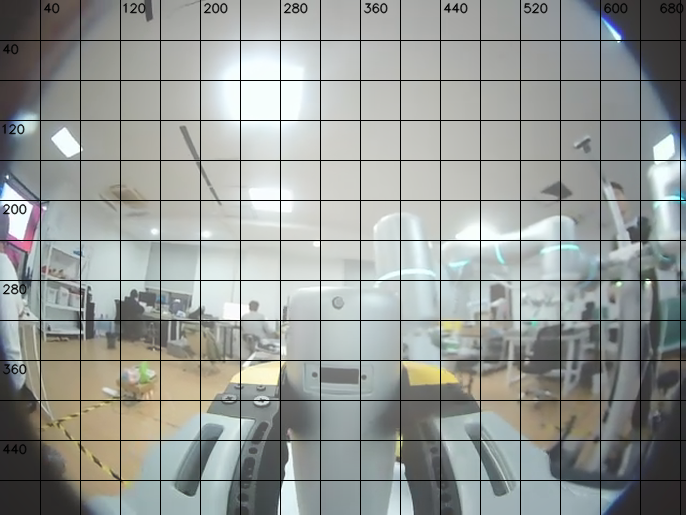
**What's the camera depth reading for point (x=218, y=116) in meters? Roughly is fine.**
1.4 metres

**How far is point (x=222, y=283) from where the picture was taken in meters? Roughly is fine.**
4.3 metres

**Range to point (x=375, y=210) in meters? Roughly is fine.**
3.4 metres

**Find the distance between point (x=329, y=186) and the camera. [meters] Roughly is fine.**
2.8 metres

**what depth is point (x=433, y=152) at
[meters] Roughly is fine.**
2.0 metres

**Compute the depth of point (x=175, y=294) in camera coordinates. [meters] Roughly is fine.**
4.0 metres

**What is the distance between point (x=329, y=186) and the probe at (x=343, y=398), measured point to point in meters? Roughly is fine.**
2.9 metres

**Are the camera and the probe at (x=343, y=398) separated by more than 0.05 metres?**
yes

